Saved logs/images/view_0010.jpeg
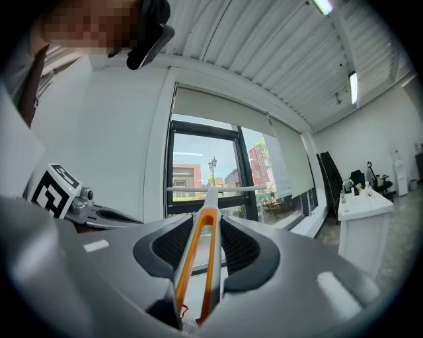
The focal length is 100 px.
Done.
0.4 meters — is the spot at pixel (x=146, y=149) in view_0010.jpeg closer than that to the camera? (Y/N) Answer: N.
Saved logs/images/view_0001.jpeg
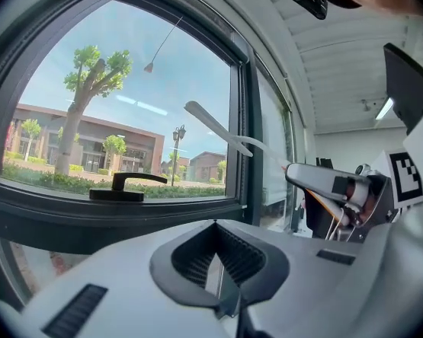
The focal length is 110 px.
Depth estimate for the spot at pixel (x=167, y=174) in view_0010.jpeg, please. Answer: About 0.850 meters from the camera.
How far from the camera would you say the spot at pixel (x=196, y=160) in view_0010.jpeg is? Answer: Approximately 1.075 meters.
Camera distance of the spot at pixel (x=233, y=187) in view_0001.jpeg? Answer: That's 0.466 meters.
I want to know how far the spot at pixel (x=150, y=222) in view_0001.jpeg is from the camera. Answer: Looks like 0.222 meters.
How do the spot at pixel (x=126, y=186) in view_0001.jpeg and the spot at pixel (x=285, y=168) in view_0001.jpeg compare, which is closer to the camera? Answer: That would be the spot at pixel (x=285, y=168) in view_0001.jpeg.
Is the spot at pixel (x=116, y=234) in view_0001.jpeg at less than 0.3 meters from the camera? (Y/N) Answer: Y.
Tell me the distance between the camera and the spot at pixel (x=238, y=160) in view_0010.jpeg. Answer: 1.246 meters from the camera.
